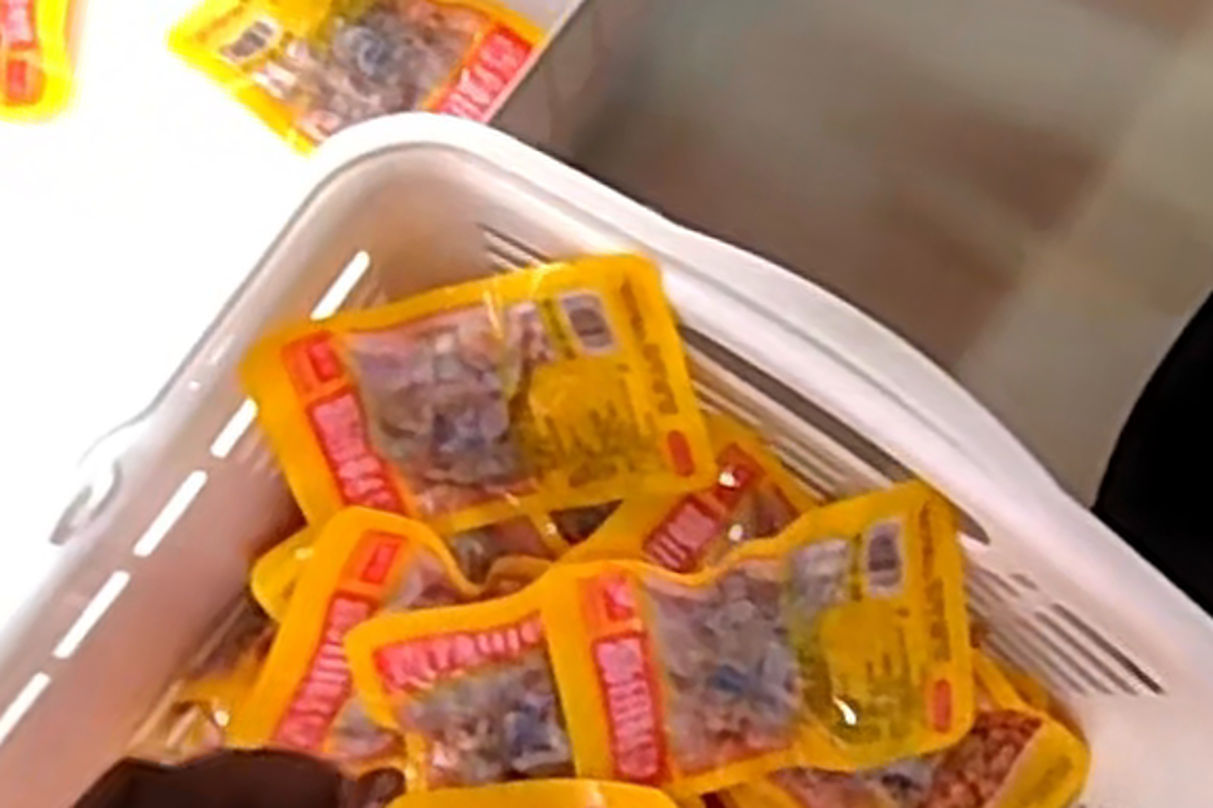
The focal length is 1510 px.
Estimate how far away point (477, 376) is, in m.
0.429
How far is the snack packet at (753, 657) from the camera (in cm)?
43.2
